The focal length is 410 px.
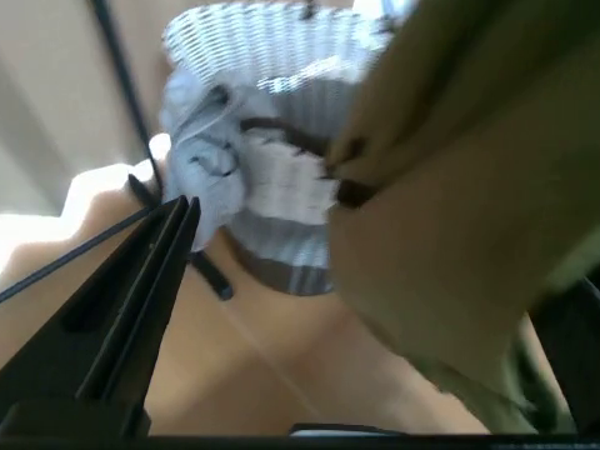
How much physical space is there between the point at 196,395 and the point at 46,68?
2.089 ft

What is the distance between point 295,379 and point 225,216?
0.403 metres

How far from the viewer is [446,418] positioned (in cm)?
79.9

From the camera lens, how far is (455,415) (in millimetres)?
800

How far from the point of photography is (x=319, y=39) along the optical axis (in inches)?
28.21

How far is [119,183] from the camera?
0.985 meters

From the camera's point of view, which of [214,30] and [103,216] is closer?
[214,30]

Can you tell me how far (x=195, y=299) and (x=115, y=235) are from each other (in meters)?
0.240

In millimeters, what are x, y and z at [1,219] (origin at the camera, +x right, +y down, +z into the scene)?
(-617, -12, 860)

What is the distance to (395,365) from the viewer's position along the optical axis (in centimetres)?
83.5

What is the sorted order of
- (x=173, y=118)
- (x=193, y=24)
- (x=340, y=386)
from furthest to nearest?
(x=340, y=386) > (x=193, y=24) > (x=173, y=118)

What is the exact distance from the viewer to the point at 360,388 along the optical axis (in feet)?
2.656

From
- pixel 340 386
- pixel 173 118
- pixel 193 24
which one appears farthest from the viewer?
pixel 340 386

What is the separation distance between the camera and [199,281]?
88.4 centimetres

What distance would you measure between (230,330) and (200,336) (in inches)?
2.36

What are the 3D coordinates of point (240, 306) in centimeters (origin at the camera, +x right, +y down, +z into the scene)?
(-12.5, 17.2, 86.5)

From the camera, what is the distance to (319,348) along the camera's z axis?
33.09 inches

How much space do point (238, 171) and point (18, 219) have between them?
2.086 ft

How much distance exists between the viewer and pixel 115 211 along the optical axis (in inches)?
37.57

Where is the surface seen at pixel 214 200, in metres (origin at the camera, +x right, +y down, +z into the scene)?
(-0.111, -0.032, 0.535)

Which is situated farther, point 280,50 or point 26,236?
point 26,236

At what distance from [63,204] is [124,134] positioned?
0.209 metres
